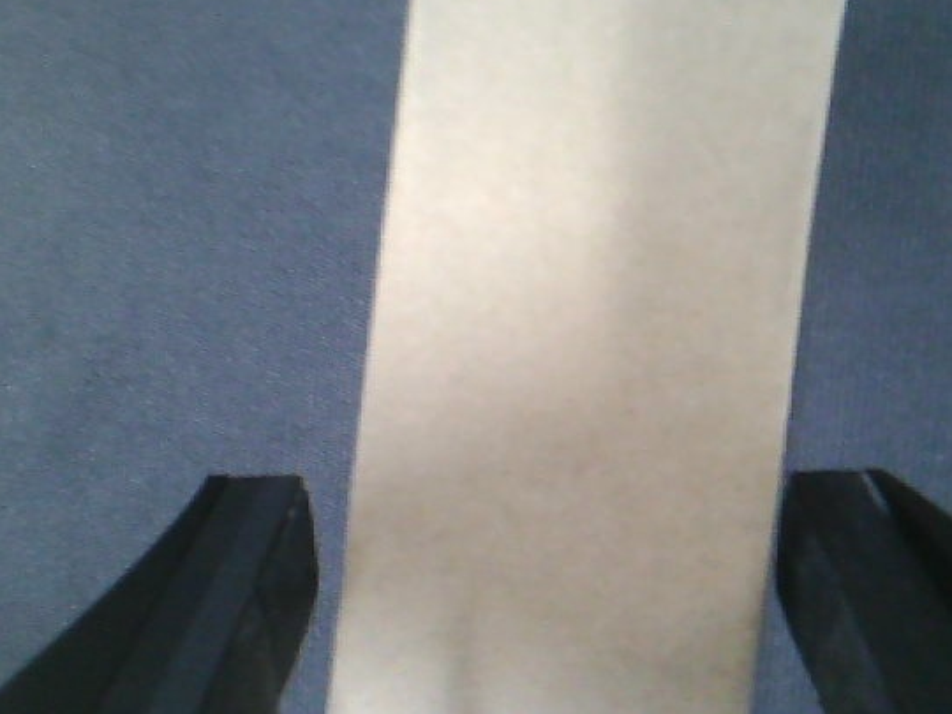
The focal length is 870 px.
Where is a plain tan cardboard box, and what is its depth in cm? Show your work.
Position in the image: (617, 62)
Edges: (380, 297), (791, 346)
Apparent size = √((791 − 380)² + (346 − 297)²) = 414 px
True size ≈ 5.5 cm
Depth = focal length × true size / apparent size = 870 × 5.5 / 414 = 11.6 cm
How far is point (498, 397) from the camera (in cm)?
11.6
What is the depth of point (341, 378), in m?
0.277
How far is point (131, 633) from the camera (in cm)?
8.1
